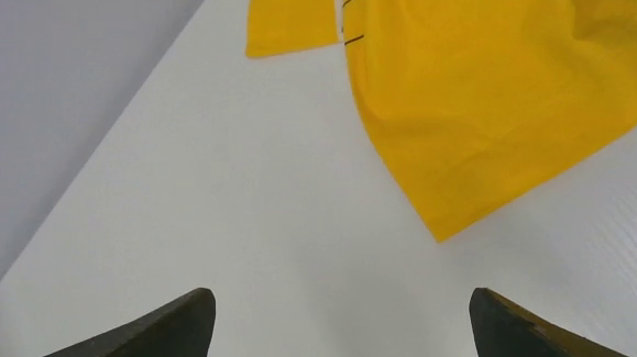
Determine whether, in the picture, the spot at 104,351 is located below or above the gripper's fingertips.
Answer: Below.
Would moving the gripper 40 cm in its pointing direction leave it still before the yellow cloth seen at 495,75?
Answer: No.
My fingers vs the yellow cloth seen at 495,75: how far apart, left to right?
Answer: 10.4 cm to the right.
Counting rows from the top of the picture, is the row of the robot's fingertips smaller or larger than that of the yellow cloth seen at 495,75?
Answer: Larger.
